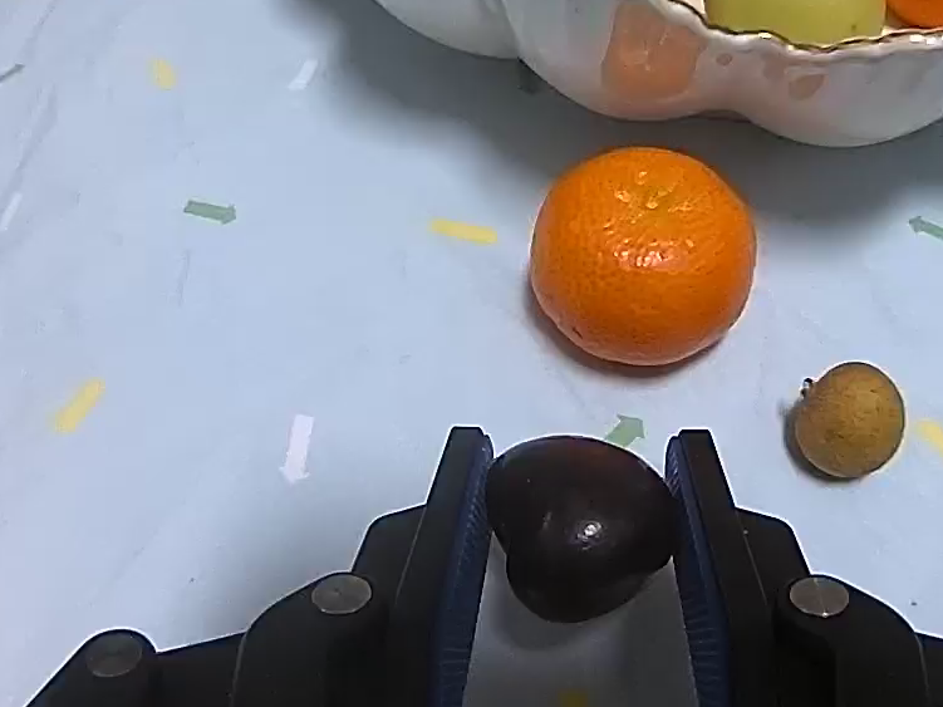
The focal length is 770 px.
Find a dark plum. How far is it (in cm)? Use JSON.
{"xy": [579, 524], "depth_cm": 9.9}
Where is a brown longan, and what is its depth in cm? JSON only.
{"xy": [849, 421], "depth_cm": 13.5}
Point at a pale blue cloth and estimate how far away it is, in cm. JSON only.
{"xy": [84, 153], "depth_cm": 18.8}
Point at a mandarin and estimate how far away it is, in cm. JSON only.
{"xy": [642, 254], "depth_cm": 14.1}
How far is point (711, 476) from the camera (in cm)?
10.4
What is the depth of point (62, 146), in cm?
18.9
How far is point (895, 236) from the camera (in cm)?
18.4
